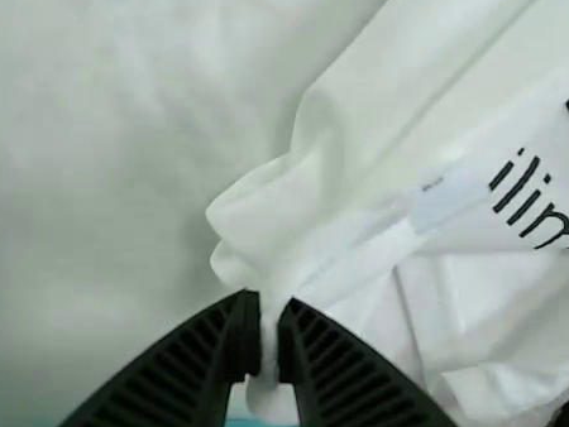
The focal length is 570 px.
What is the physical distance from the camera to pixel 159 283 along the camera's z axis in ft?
0.54

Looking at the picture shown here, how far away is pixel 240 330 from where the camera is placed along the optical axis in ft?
0.40

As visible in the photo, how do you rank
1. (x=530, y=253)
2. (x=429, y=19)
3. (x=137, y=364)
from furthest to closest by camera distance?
(x=530, y=253) > (x=429, y=19) > (x=137, y=364)

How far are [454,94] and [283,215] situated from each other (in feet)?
0.17

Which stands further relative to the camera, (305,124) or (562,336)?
(562,336)

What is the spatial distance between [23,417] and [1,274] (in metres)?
0.05

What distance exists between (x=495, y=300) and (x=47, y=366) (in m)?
0.14

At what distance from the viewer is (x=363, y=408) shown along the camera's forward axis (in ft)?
0.31

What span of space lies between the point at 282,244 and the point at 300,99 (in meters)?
0.04

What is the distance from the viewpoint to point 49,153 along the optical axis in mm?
139

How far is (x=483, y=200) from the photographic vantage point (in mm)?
161

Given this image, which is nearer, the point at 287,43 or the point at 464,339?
the point at 287,43

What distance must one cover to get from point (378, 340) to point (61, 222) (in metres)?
0.10

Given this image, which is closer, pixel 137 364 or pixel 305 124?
pixel 137 364

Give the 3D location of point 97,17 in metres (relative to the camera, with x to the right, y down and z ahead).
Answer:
(-0.040, -0.042, 0.126)

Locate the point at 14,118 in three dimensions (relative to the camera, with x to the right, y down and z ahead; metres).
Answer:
(-0.062, -0.022, 0.134)

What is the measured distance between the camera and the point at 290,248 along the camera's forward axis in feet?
0.48

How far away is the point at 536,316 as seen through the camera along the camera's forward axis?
18.7cm

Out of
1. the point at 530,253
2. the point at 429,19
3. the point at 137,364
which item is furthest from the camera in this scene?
the point at 530,253

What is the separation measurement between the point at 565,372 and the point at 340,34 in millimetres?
132

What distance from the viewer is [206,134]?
14.3 centimetres

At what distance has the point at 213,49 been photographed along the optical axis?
0.438ft

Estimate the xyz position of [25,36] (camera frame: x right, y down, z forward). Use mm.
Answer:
(-56, -38, 126)
